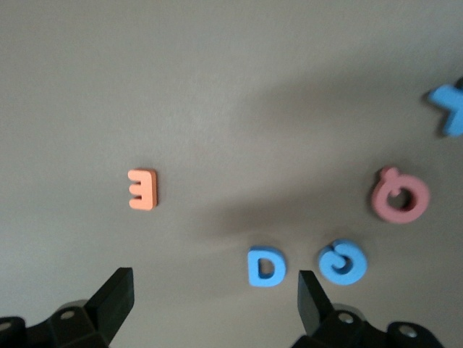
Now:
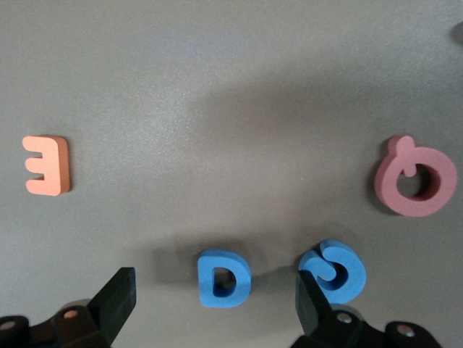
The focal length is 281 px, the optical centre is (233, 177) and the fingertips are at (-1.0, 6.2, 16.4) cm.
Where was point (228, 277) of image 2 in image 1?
[269, 265]
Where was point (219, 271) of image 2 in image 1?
[262, 261]
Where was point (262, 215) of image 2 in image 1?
[293, 222]
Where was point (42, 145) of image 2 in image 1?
[140, 176]
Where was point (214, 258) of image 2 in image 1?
[259, 252]
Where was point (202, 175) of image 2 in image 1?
[250, 194]
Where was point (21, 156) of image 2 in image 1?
[127, 184]
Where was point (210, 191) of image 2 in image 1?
[256, 205]
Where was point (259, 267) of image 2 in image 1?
[291, 257]
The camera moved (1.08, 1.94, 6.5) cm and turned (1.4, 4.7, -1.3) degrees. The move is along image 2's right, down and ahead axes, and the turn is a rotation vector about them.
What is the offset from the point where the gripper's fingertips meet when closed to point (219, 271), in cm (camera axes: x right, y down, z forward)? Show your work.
Same point in image 1: (262, 261)
Lens distortion: small
With the camera's turn undone = (262, 261) rotated by (-1.4, -4.7, 1.3) degrees = (237, 268)
Shift in x = 237 - 219 = 18 px
Pixels from centre = 237 - 233 = 4 px
Depth = (focal length × move right - pixels from centre × move ahead) / shift = (281 × 1.08 - 4 × 6.5) / 18 = (303.48 - 26) / 18 = 277.48 / 18 = 15.4 cm
Right of the camera = (x - centre x) × depth / focal length = (219 - 233) × 15.4 / 281 = -0.8 cm
Down from the camera = (y - centre y) × depth / focal length = (271 - 177) × 15.4 / 281 = 5.2 cm
From the fingertips = (right, down, depth) - fingertips = (-0.8, 5.2, 15.4) - (-1.0, 6.2, 16.4) = (0.2, -1.0, -1.0) cm
Between the fingers? maybe
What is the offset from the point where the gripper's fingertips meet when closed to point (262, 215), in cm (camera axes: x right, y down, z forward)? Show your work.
Same point in image 1: (293, 222)
Lens distortion: small
With the camera's turn undone = (293, 222) rotated by (-1.4, -4.7, 1.3) degrees = (268, 229)
Shift in y = 229 - 215 = 14 px
Pixels from centre = 229 - 177 = 52 px
Depth = (focal length × move down - pixels from centre × move ahead) / shift = (281 × 1.94 - 52 × 6.5) / 14 = (545.14 - 338) / 14 = 207.14 / 14 = 14.8 cm
Right of the camera = (x - centre x) × depth / focal length = (262 - 233) × 14.8 / 281 = 1.5 cm
Down from the camera = (y - centre y) × depth / focal length = (215 - 177) × 14.8 / 281 = 2.0 cm
From the fingertips = (right, down, depth) - fingertips = (1.5, 2.0, 14.8) - (-1.0, 6.2, 16.4) = (2.5, -4.2, -1.6) cm
Between the fingers? no
